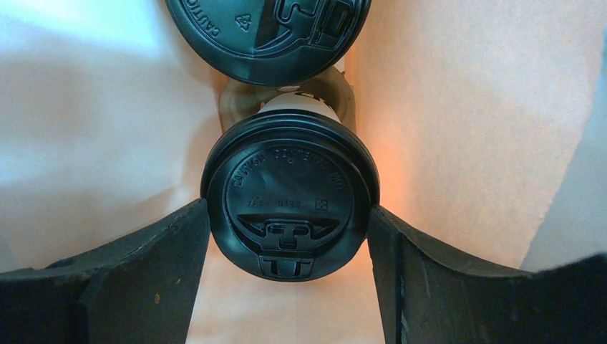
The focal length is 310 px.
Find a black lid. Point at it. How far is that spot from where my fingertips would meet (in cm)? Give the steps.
Where the fingertips would meet: pixel (288, 207), depth ~ 14.9 cm
Black lid: pixel (289, 188), depth ~ 13.4 cm
Forward = object depth - fingertip depth = 13.4 - 14.9 = -1.5 cm
Right of the fingertips ~ 0.1 cm
Down from the fingertips ~ -1.0 cm
Total distance = sqrt(forward**2 + right**2 + down**2) = sqrt((-1.5)**2 + 0.1**2 + (-1.0)**2) = 1.8 cm
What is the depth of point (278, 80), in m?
0.148
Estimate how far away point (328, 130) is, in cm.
12.8
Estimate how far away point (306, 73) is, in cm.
14.6
